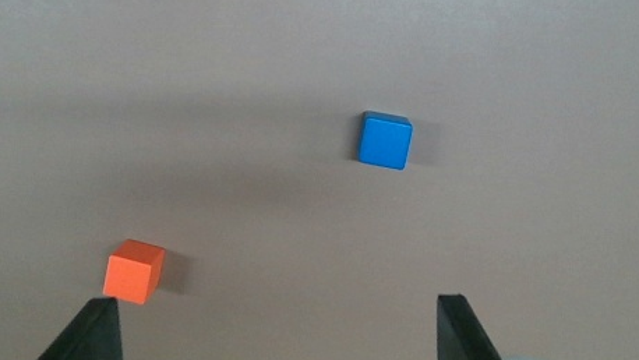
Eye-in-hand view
the blue block depth from viewpoint (cm) = 57
the blue block width across (cm) = 5
